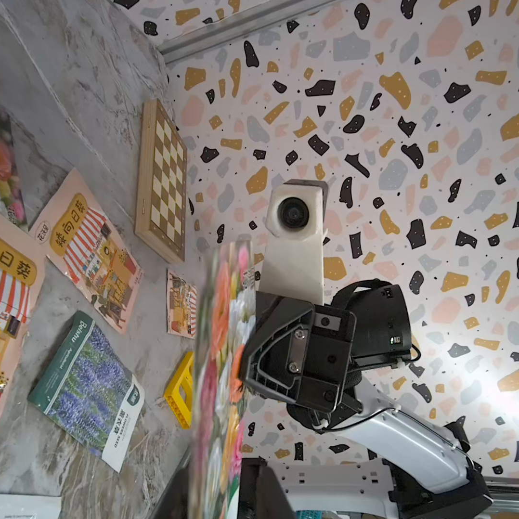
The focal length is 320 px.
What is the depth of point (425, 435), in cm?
37.2
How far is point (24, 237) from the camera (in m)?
0.308
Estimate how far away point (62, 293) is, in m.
0.351
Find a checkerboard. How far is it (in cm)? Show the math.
Pixel: (162, 207)
Edge pixels: (159, 253), (168, 115)
Span in pixels = √((168 − 159)² + (253 − 115)²) = 138 px
Physical span ≈ 23.8 cm
Distance = focal length × physical span / span in pixels = 320 × 23.8 / 138 = 55.2 cm
